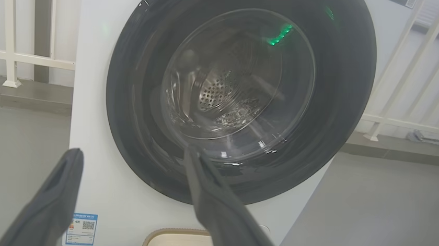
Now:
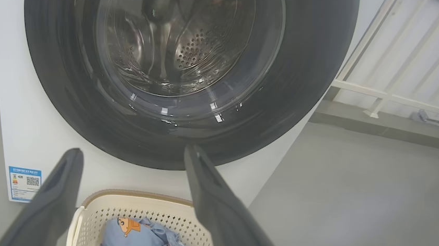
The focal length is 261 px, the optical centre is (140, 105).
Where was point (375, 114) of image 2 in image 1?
[375, 138]
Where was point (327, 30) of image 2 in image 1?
[350, 80]
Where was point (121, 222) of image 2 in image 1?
out of view
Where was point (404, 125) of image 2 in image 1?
[403, 146]
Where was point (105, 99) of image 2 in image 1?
[165, 146]
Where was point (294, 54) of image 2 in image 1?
[323, 100]
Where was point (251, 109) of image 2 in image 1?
[288, 147]
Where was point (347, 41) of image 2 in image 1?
[366, 88]
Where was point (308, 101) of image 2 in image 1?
[338, 138]
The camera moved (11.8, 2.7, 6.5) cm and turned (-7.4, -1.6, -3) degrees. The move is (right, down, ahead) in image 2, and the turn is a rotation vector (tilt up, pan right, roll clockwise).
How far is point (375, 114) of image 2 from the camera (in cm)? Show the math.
Match in image 1: (375, 138)
Lens distortion: too large to triangulate
Depth ≈ 142.5 cm
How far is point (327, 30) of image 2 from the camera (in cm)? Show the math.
Match in image 1: (350, 80)
Lens distortion: too large to triangulate
Depth ≈ 36.7 cm
